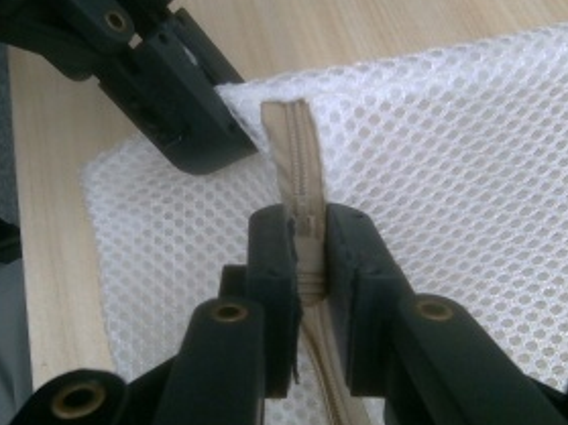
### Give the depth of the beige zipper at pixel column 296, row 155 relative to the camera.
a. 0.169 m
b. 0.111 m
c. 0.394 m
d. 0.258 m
b.

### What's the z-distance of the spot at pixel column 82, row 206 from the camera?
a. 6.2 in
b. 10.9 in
a.

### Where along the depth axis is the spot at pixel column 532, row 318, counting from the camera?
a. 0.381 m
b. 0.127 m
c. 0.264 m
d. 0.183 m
b.

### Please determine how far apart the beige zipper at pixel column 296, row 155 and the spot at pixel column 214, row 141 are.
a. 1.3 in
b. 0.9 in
b.

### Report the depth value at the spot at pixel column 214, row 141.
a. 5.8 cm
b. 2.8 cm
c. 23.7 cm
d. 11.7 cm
d.

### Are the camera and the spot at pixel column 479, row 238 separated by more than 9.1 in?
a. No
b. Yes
a.

